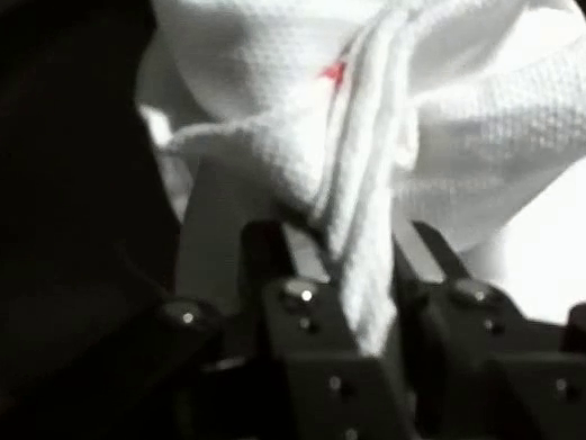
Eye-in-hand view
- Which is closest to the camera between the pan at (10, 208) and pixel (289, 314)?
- Pixel (289, 314).
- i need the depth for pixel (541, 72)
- 6.0 inches.
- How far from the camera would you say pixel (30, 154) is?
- 10.4 inches.
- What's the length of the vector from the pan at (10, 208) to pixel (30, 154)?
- 1.0 inches.
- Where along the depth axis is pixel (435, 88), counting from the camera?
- 6.1 inches.
